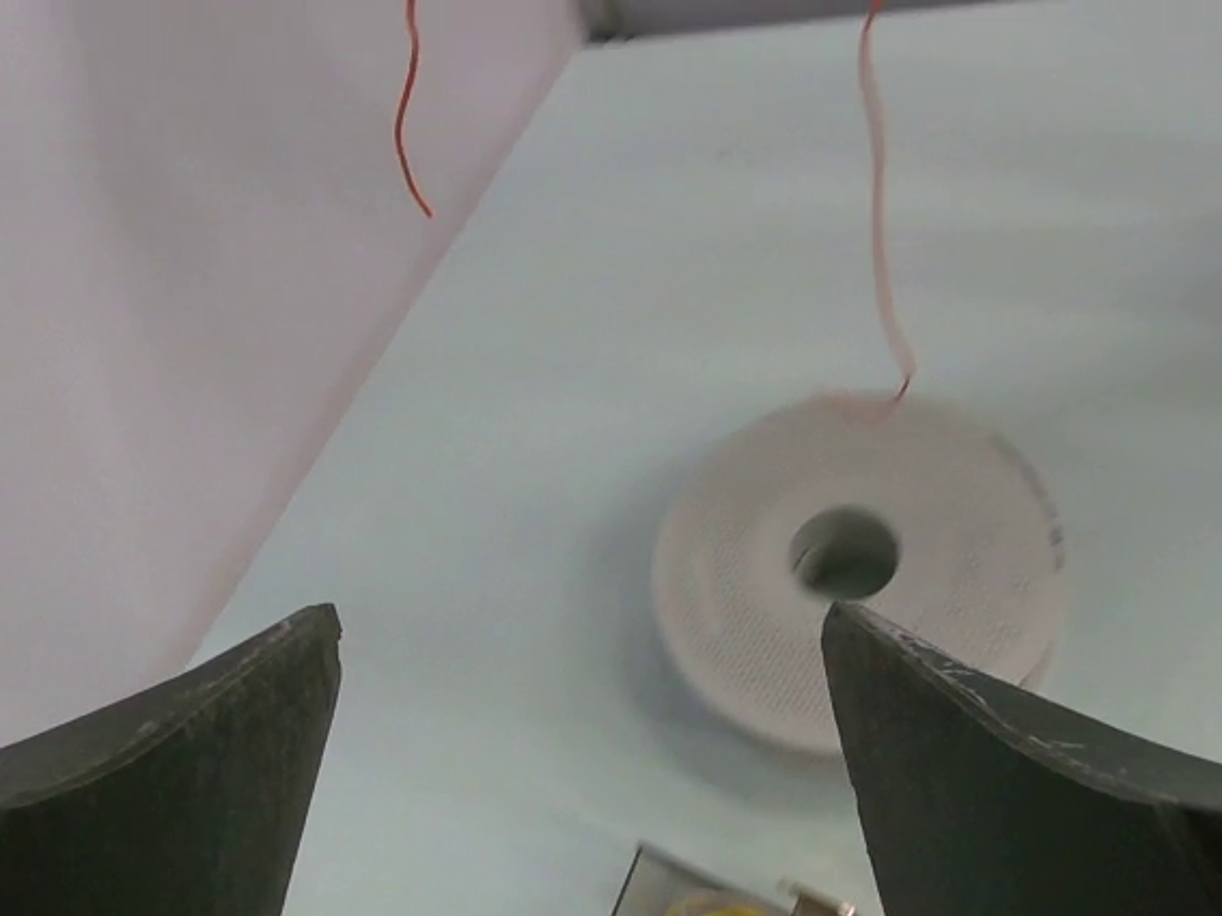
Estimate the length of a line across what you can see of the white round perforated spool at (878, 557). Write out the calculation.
True size ≈ 19.4 cm
Edge pixels: (663, 628), (1047, 502)
Apparent size = sqrt((1047 - 663)^2 + (628 - 502)^2) = 404 px
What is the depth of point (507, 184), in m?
0.819
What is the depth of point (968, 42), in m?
0.671
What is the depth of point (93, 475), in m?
0.573
